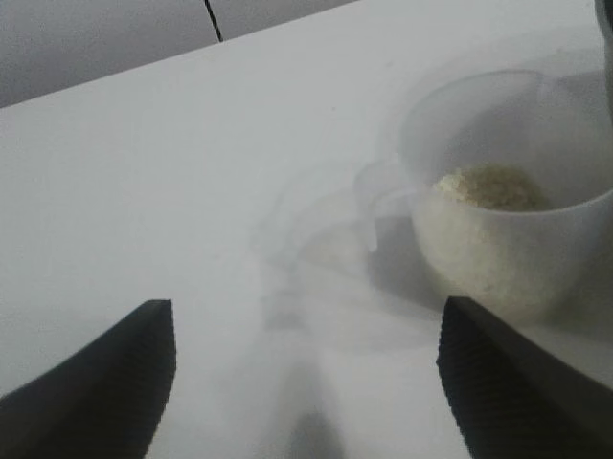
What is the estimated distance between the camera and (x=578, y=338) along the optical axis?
19.1cm

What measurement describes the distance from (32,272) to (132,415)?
0.22 meters

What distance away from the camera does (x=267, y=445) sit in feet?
0.62

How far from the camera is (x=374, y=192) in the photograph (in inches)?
10.37

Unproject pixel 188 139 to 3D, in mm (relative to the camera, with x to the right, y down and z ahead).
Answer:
(-83, -52, 333)

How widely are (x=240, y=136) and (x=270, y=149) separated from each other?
2.8cm

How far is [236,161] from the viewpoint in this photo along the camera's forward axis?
0.31 metres

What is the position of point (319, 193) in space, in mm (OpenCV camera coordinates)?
(4, -13, 272)

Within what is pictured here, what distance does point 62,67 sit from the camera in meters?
0.46

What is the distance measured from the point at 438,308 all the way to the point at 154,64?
0.31 m

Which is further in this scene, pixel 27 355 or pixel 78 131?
pixel 78 131

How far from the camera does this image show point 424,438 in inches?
7.00

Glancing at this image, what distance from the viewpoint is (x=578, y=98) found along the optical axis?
0.27 m

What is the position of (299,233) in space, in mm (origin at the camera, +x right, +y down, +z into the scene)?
(-7, 9, 256)

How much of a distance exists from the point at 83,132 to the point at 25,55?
144 millimetres

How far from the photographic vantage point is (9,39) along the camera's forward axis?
43.3cm

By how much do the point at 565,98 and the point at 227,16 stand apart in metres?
0.31

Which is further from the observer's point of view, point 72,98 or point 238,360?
point 72,98

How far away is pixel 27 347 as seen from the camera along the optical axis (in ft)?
0.81

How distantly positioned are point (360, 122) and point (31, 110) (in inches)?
10.86

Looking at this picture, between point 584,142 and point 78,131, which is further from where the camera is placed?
point 78,131
